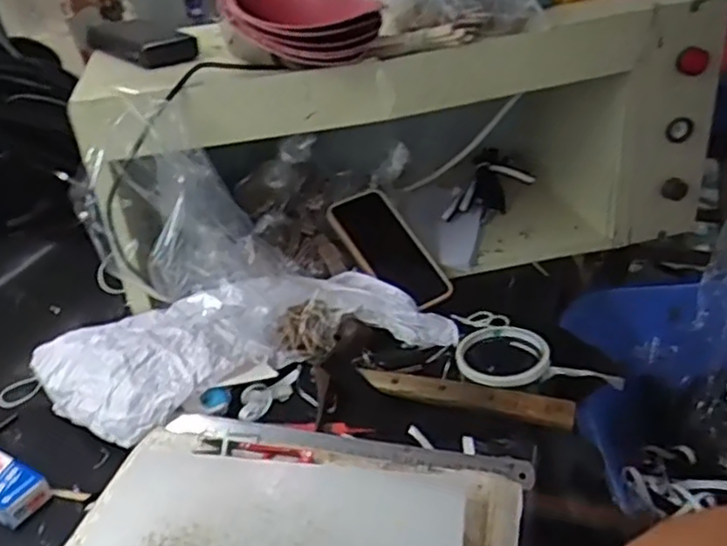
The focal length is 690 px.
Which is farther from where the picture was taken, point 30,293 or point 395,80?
point 30,293

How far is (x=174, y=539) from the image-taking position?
47.3cm

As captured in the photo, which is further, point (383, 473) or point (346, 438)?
point (346, 438)

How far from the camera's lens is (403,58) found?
2.237ft

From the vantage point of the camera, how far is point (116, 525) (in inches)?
19.21

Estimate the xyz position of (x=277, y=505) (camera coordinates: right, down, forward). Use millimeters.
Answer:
(-61, 165, 487)

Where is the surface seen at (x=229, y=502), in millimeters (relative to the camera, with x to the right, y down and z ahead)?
(-96, 165, 492)

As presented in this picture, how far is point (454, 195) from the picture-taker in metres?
0.984

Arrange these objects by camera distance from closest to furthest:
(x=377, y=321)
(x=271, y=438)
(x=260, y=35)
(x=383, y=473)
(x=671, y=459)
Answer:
(x=383, y=473) < (x=271, y=438) < (x=260, y=35) < (x=377, y=321) < (x=671, y=459)

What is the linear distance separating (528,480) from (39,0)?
116.8cm

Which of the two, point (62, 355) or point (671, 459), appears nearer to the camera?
point (62, 355)

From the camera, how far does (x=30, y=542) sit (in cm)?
53.9

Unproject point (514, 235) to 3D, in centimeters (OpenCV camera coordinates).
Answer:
(19.2, -4.8, 89.2)

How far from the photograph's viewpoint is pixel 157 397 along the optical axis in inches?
23.99

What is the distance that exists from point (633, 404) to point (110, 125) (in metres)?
0.671

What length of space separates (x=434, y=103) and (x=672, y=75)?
0.266 m

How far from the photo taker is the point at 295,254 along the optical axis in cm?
77.3

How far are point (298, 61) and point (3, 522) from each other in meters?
0.484

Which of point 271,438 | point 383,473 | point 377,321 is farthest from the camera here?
point 377,321

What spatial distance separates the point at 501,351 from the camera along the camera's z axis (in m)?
0.691

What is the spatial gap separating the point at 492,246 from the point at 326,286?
0.238 m

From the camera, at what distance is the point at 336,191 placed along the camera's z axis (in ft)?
2.826

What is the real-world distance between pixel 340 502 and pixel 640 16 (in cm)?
56.7
